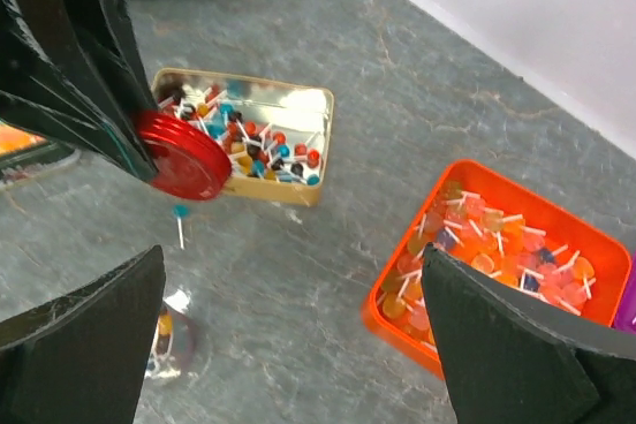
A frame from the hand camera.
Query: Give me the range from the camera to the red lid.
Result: It's roughly 233 mm from the lens.
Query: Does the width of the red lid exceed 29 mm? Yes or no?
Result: Yes.
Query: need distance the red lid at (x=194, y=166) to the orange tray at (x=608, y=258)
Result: Approximately 401 mm.
